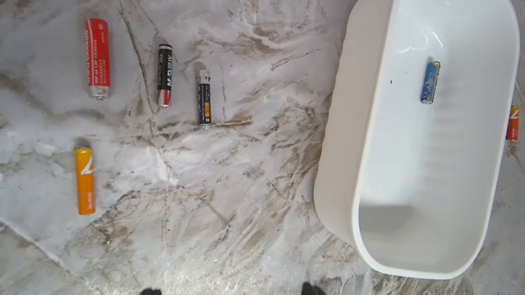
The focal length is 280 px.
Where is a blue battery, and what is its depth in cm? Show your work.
Position in the image: (431, 73)
Opposite edges: (425, 103), (434, 61)
Apparent size = √((434 - 425)² + (103 - 61)²) = 43 px
Real size ≈ 4.5 cm
Distance from the camera = focal length × real size / apparent size = 280 × 4.5 / 43 = 29.3 cm
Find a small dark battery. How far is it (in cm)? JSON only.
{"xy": [203, 77], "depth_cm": 21.2}
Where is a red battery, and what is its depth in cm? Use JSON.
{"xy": [96, 29], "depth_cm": 18.1}
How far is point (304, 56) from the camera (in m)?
0.253
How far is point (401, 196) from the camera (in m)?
0.301
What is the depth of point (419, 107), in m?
0.305
